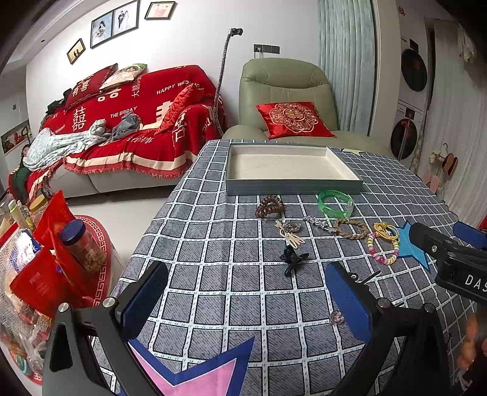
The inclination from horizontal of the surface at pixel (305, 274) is 0°.
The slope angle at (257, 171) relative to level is 1°.
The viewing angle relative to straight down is 55°.
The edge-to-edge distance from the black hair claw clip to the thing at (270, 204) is 0.070 m.
